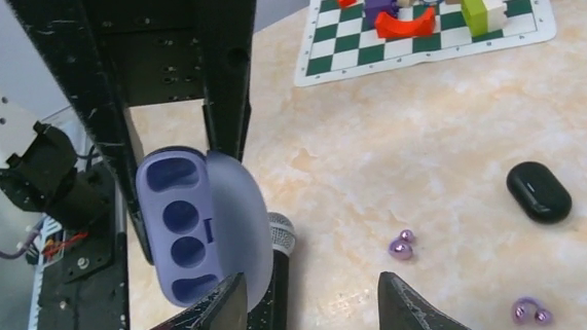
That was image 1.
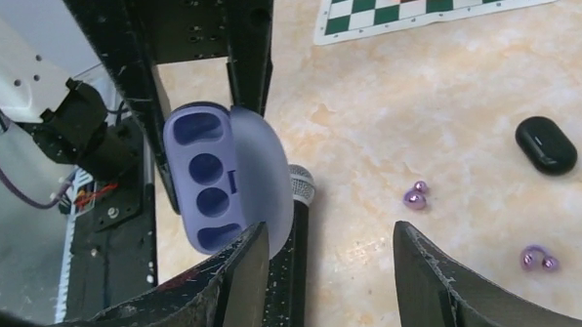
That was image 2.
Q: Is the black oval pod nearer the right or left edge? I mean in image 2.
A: Right.
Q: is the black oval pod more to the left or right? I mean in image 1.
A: Right.
